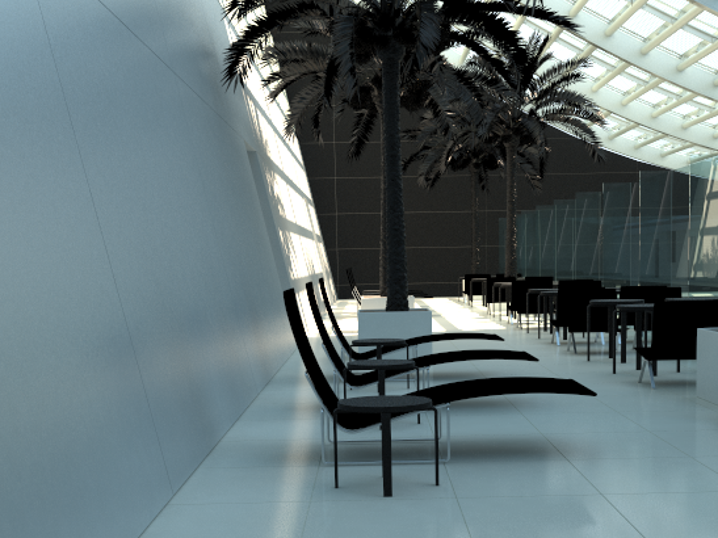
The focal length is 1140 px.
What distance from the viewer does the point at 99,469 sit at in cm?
519

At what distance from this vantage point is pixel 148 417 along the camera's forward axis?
6.47m

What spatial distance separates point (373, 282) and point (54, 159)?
34.7m

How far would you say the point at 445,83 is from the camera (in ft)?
69.7

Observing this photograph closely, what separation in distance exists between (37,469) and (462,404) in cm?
647

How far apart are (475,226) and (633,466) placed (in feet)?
99.8

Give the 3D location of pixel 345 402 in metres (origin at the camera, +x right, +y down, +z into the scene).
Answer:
(-0.08, 0.78, 6.68)

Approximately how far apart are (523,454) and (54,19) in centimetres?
401

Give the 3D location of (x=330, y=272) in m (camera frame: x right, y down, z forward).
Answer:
(-0.98, 0.15, 39.58)

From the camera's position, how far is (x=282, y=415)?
10012mm

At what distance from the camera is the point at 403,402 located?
21.7 ft

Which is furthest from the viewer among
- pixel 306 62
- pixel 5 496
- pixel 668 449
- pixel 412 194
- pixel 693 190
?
pixel 412 194

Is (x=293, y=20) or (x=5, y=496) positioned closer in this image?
(x=5, y=496)

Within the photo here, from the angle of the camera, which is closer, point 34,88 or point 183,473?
point 34,88

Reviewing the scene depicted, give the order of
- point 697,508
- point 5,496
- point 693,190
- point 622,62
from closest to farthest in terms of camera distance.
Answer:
1. point 5,496
2. point 697,508
3. point 693,190
4. point 622,62

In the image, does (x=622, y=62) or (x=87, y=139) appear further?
(x=622, y=62)

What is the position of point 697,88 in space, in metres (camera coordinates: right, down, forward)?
(8.10, -4.27, 27.78)

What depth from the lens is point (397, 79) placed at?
15.9 m

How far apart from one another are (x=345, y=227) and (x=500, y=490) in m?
34.2

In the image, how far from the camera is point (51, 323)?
5099mm

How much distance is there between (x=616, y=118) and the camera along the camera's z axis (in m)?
37.0

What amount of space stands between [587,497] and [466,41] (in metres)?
11.3

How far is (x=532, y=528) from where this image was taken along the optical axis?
555 cm
